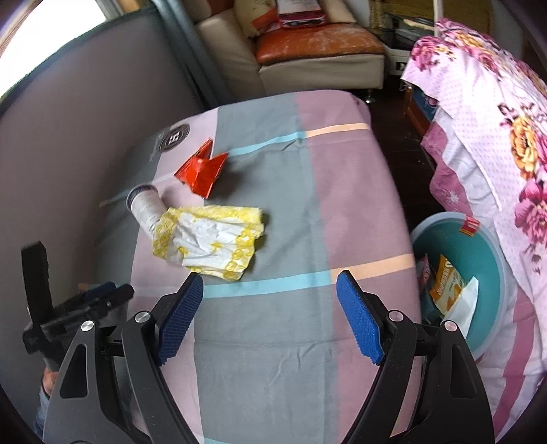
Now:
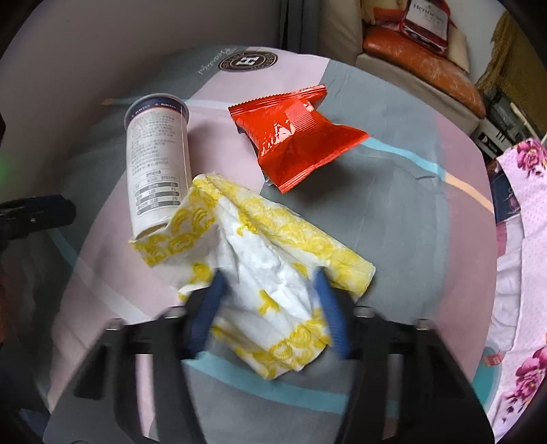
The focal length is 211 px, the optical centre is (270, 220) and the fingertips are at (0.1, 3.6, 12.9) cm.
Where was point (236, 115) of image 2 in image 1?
[179, 176]
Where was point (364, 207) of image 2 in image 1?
[253, 183]
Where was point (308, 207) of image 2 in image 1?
[226, 199]
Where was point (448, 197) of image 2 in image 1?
[309, 145]
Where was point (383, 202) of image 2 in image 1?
[263, 174]
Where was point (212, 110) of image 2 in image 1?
[167, 180]
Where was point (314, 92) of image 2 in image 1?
[204, 146]
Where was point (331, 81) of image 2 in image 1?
[222, 125]
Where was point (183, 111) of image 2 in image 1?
[153, 187]
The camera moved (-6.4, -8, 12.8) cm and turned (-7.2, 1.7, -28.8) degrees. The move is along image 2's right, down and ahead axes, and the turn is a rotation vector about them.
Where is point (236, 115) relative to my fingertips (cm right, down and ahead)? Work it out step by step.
Same point in image 1: (179, 176)
Lens distortion: too large to triangulate
Depth by eye ≈ 15.5 cm
Right of the camera ≈ -2.8 cm
Down from the camera ≈ -8.6 cm
Offset = (right, down, depth) − fingertips = (-2.8, -8.6, 15.5) − (0.1, 3.6, 12.9) = (-2.9, -12.2, 2.6) cm
Between the fingers? no
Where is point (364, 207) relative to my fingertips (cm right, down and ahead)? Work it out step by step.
Same point in image 1: (253, 183)
Lens distortion: too large to triangulate
Depth by eye ≈ 13.9 cm
Right of the camera ≈ 6.7 cm
Down from the camera ≈ -0.9 cm
Offset = (right, down, depth) − fingertips = (6.7, -0.9, 13.9) − (0.1, 3.6, 12.9) = (6.6, -4.5, 1.0) cm
Between the fingers? no
